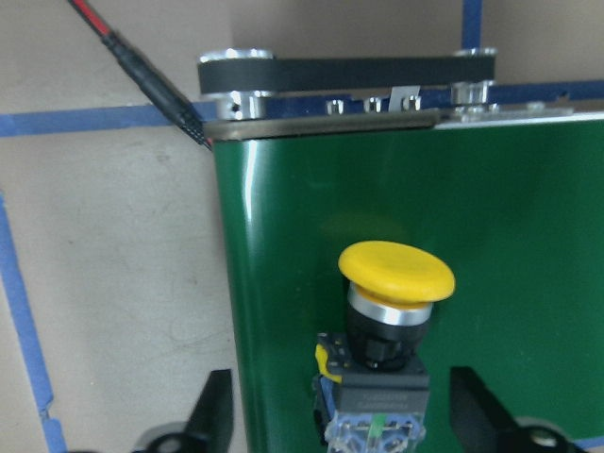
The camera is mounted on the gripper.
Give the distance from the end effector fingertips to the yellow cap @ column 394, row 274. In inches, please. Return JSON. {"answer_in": 1.9}
